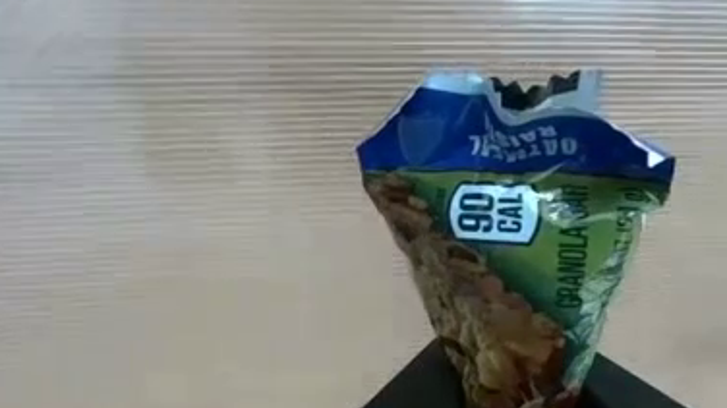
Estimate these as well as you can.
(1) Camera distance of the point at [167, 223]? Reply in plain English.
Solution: The point at [167, 223] lies at roughly 16.4 cm from the camera.
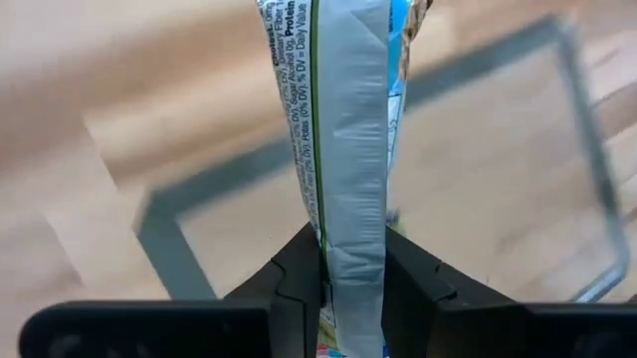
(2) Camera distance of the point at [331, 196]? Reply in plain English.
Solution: The point at [331, 196] lies at roughly 7.7 cm from the camera.
